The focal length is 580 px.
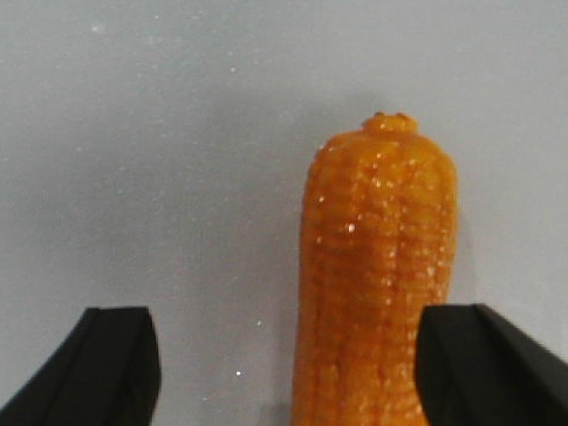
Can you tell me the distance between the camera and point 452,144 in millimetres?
199

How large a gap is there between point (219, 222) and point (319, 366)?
0.214 ft

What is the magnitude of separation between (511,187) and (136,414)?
14.9 centimetres

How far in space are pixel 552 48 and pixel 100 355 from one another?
0.177 m

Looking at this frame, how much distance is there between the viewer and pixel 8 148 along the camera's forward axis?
20.6cm

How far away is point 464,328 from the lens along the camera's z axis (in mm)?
103

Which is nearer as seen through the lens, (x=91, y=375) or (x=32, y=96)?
(x=91, y=375)

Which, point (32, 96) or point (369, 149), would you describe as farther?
point (32, 96)

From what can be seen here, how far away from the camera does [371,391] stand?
157 millimetres

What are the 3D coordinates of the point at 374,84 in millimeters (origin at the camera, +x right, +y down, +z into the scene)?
(31, -45, 200)

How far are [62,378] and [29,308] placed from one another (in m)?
0.129

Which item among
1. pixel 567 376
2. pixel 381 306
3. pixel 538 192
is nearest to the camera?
pixel 567 376

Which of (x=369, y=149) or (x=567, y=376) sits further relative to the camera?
(x=369, y=149)

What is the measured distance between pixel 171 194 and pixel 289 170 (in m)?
0.043

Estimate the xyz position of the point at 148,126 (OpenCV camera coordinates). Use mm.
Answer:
(-48, -31, 204)

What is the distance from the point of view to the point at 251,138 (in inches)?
7.96

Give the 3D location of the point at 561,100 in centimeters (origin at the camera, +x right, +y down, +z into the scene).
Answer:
(9.4, -3.8, 19.7)

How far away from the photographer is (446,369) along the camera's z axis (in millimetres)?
95

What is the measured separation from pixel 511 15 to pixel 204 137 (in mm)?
114

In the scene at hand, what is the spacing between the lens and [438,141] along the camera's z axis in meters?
0.199

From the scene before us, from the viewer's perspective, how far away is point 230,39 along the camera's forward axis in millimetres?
203

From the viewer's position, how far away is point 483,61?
0.652 feet

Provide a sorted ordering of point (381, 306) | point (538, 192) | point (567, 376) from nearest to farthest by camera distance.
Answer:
point (567, 376), point (381, 306), point (538, 192)
